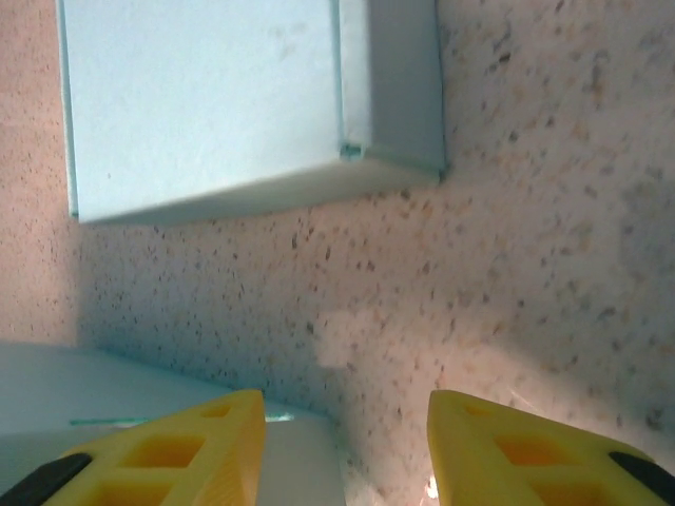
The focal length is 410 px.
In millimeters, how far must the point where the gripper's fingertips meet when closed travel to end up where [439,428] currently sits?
21

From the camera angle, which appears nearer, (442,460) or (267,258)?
(442,460)

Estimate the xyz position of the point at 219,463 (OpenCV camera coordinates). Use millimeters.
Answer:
(-18, 32, 64)

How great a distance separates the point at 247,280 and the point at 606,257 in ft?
0.408

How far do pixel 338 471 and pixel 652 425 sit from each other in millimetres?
94

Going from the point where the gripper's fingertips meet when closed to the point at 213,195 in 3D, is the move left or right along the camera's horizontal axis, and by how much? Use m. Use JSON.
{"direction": "left", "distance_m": 0.037}

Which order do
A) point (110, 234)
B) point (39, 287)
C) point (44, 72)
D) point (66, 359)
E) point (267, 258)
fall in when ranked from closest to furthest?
point (267, 258), point (66, 359), point (110, 234), point (44, 72), point (39, 287)

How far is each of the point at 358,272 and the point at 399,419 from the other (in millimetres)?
47

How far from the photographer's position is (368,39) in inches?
3.20

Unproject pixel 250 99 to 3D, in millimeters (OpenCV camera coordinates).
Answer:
(-22, -38, 100)

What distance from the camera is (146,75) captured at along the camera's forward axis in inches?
5.15

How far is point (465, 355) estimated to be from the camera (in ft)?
0.372

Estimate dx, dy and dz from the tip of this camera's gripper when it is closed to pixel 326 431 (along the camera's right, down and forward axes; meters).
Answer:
(-0.006, 0.025, 0.048)

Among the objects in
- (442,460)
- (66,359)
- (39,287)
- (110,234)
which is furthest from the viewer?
(39,287)

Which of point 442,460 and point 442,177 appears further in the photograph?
point 442,177

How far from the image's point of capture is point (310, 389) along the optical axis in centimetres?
15.0

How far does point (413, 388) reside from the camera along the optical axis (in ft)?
0.406

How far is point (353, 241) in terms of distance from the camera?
0.135 metres

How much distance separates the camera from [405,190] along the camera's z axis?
0.122 meters

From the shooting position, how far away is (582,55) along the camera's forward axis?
0.305ft

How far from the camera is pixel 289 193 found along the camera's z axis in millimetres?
119

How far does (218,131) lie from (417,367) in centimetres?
8.7

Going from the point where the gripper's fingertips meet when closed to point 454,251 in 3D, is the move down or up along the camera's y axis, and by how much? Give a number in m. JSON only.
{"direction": "up", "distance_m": 0.036}

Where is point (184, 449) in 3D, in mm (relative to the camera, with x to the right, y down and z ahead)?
(-27, 34, 71)

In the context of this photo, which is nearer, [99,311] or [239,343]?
[239,343]

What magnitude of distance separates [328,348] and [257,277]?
0.140 feet

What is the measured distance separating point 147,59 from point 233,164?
0.186ft
